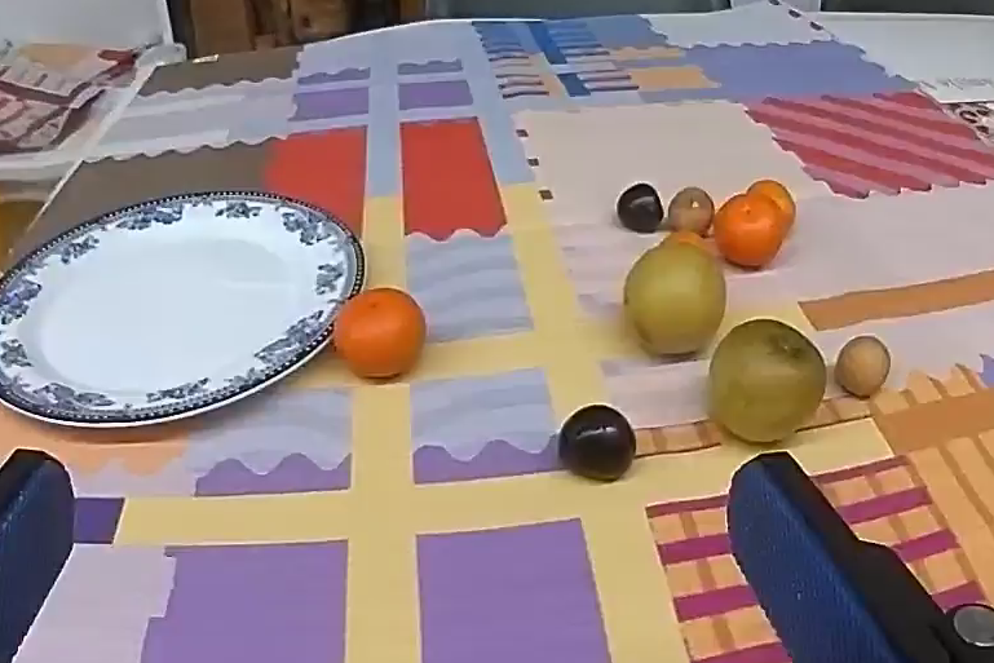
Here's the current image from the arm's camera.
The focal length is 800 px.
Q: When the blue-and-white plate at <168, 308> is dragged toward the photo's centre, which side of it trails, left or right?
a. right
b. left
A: b. left
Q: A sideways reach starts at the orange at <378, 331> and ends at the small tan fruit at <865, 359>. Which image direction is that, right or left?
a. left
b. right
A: b. right
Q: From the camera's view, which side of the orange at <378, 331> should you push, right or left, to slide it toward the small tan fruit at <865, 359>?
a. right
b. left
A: b. left
